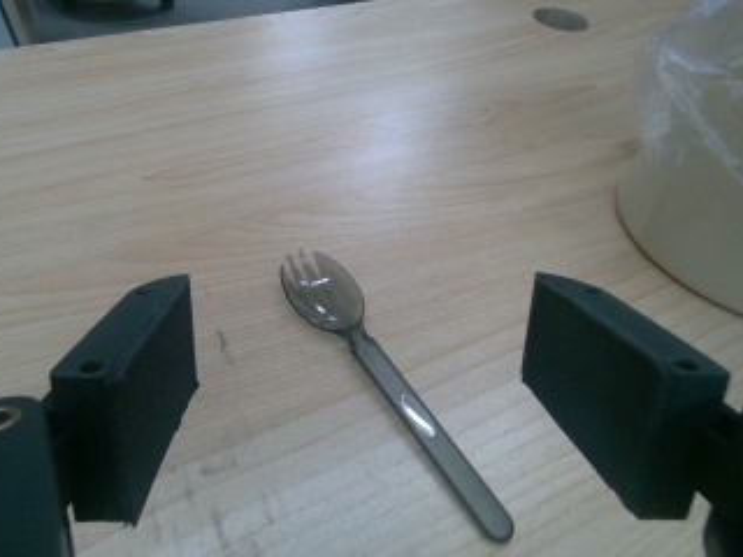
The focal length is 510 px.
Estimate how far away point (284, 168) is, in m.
0.289
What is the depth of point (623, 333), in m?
0.078
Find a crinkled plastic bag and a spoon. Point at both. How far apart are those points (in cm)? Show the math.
Crinkled plastic bag: at (709, 189), depth: about 21.0 cm
Spoon: at (323, 295), depth: about 22.5 cm
Offset across the image: about 16.8 cm
Depth offset = 22.5 - 21.0 = 1.5 cm
Total distance = sqrt(offset across the image^2 + depth offset^2) = sqrt(16.8^2 + 1.5^2) = 16.9 cm
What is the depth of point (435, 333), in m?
0.220
